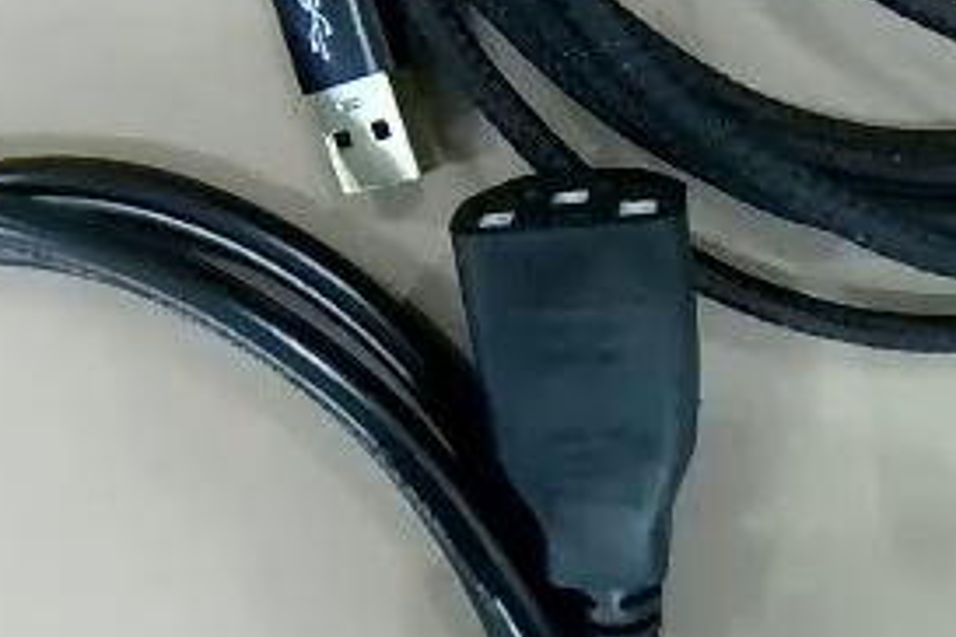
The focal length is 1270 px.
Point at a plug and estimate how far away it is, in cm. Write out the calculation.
Pixel: (569, 257)
Edge pixels: (493, 439), (695, 419)
Size in pixels = √((695 - 493)² + (439 - 419)²) = 203 px
True size ≈ 2.0 cm
Depth = focal length · true size / size in pixels = 1270 · 2.0 / 203 = 12.5 cm
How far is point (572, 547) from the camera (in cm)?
13.5
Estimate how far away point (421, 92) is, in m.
0.136
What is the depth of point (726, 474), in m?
0.154
